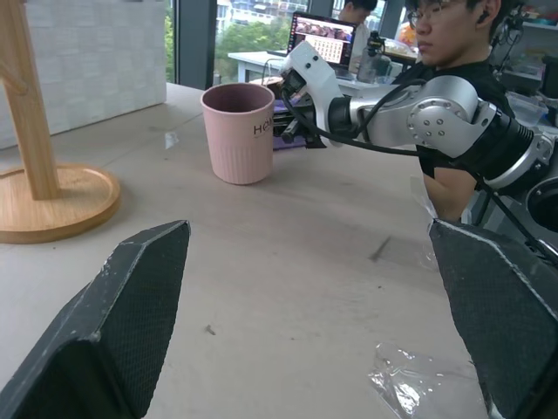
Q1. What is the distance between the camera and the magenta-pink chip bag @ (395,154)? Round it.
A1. Not in frame.

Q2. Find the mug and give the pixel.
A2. (238,130)

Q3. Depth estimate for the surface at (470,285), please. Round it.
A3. Approx. 3 inches.

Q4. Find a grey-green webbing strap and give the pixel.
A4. Not visible.

